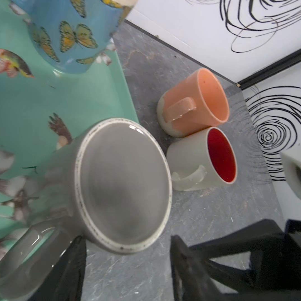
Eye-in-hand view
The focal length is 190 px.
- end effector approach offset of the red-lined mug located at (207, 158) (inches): 6
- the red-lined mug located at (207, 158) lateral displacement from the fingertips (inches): right 4
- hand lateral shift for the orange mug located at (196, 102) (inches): right 4
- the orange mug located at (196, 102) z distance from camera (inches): 11
